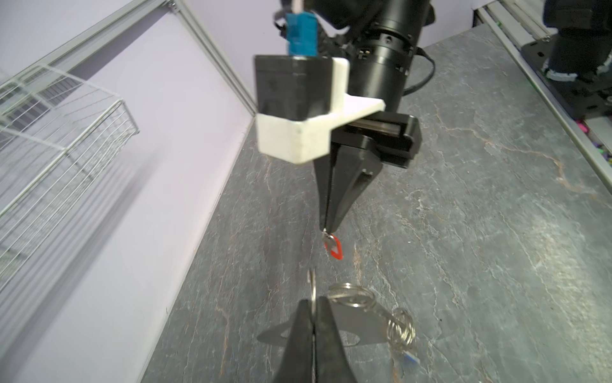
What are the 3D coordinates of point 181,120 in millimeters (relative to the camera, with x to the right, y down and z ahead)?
(-357, -177, 597)

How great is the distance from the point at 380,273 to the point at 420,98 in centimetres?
36.3

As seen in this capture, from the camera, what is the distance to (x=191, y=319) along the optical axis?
1.394 feet

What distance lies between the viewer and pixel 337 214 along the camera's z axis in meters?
0.190

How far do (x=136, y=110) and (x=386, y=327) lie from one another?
2.120ft

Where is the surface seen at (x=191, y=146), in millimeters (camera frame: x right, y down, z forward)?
(-337, -112, 611)

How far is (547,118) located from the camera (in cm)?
32.2

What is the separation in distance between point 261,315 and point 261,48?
0.699m

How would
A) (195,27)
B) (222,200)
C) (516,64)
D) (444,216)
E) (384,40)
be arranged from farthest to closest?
1. (195,27)
2. (222,200)
3. (516,64)
4. (444,216)
5. (384,40)

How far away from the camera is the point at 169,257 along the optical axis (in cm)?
50.9

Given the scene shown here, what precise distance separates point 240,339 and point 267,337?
56mm

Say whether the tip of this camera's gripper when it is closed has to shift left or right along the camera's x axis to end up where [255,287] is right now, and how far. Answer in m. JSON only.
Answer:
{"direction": "left", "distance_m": 0.099}

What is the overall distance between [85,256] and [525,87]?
32.59 inches

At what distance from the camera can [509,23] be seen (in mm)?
468

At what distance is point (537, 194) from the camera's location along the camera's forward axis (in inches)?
10.91

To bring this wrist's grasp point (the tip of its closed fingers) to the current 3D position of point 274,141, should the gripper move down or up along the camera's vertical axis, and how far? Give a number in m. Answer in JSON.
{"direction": "up", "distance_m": 0.073}

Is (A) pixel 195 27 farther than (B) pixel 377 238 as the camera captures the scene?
Yes

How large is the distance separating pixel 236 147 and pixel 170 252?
14.52 inches

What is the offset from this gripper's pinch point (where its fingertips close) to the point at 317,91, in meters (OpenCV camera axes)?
(0.005, -0.092, 0.004)

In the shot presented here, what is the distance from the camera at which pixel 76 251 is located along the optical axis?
1.266ft

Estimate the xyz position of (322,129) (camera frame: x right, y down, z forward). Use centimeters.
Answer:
(0.6, -2.8, 10.8)

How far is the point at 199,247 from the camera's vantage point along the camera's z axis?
21.07 inches

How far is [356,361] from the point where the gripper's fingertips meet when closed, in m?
0.239

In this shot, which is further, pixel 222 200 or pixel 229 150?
pixel 229 150

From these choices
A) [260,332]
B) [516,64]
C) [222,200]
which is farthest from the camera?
[222,200]

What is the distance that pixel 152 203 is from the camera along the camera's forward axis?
50.2cm

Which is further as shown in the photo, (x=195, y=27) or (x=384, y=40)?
(x=195, y=27)
